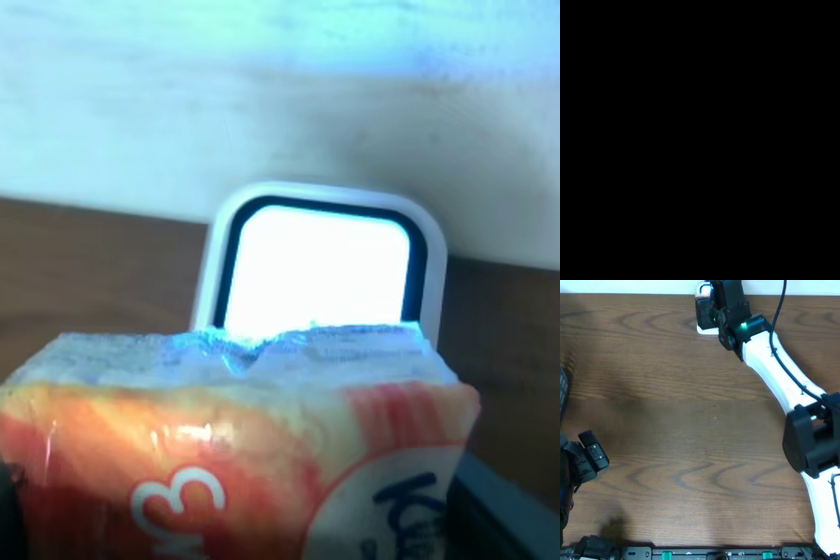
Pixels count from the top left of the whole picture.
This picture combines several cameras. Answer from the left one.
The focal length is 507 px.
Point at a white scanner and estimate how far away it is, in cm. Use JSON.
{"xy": [323, 271], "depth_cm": 18.5}
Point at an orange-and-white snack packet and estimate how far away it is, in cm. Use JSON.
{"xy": [238, 453], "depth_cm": 6.3}
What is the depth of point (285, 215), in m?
0.20
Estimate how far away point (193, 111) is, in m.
0.21
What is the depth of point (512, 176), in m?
0.20
